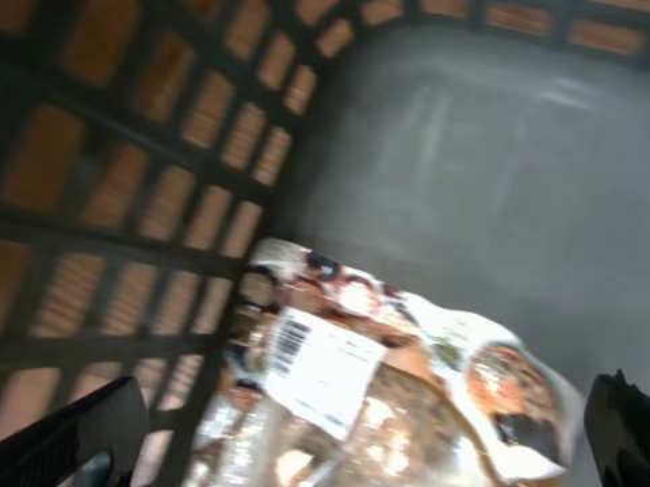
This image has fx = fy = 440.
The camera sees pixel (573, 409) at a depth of 154 millimetres.
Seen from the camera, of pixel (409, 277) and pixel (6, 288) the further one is pixel (409, 277).
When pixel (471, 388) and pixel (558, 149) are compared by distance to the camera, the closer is pixel (471, 388).
